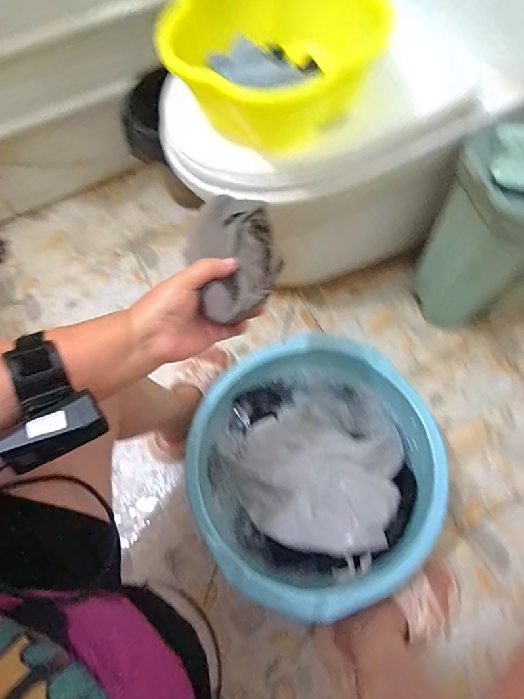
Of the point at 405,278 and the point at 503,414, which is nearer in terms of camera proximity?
the point at 503,414

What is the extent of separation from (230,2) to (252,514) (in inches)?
28.80

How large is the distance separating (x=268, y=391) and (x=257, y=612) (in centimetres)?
39.5

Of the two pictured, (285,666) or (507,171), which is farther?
(285,666)

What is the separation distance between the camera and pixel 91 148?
0.956 m

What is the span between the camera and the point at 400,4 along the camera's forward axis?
0.662 m

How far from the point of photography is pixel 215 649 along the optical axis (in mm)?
628

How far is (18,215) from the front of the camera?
1.036 meters

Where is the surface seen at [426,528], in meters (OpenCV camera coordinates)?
(0.239, 0.260, 0.575)

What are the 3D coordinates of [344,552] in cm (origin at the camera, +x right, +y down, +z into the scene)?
(11.9, 29.2, 57.1)

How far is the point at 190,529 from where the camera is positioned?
75.4 centimetres

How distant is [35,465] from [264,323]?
26.14 inches

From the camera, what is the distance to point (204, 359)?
84.3 cm

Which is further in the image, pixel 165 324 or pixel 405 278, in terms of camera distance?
pixel 405 278

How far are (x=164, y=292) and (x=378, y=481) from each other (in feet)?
1.493

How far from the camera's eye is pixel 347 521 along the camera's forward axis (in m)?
0.578

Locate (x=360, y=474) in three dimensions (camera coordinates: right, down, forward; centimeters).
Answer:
(15.3, 19.5, 61.7)

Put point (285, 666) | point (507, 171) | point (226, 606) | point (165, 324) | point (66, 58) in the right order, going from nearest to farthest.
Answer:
point (165, 324) < point (507, 171) < point (285, 666) < point (226, 606) < point (66, 58)

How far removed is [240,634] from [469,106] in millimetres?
920

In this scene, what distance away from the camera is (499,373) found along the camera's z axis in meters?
0.828

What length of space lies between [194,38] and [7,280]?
758 millimetres

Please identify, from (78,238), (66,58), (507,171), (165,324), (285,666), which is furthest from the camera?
(78,238)

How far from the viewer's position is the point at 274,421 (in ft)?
2.317
